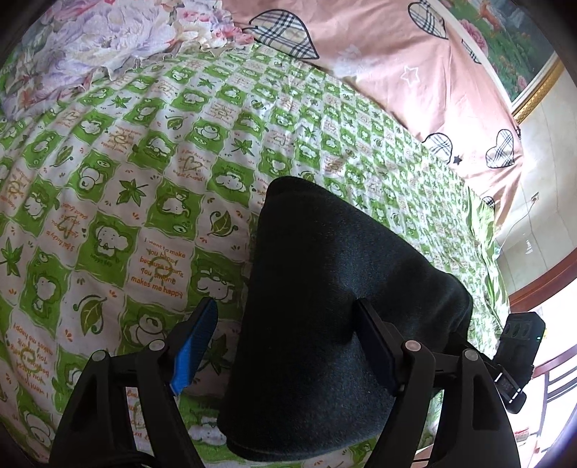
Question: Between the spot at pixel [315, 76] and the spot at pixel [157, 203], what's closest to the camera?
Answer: The spot at pixel [157, 203].

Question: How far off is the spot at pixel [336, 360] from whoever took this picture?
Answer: ~9.2 centimeters.

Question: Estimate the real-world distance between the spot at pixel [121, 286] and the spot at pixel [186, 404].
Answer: ~7.9 centimeters.

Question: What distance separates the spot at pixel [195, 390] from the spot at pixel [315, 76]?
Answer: ~52.9 centimeters.

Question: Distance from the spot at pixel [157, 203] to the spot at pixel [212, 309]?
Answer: ~9.2 centimeters.

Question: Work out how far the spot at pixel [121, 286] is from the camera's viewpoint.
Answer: ~10.6 centimeters.

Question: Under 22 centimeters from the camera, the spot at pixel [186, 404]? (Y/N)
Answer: Y.

